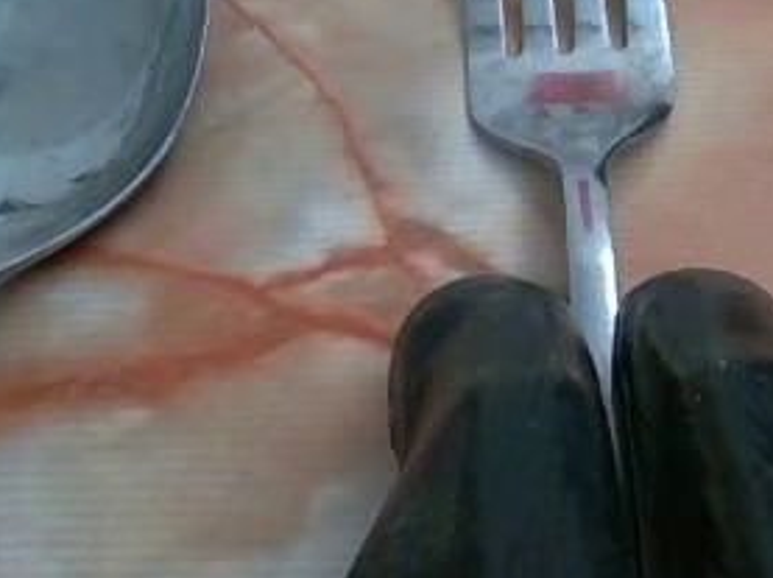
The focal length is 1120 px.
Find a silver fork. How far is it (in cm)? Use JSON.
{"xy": [565, 107], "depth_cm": 12.5}
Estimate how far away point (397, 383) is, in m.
0.106
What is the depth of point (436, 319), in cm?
10.7
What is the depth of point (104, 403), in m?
0.109
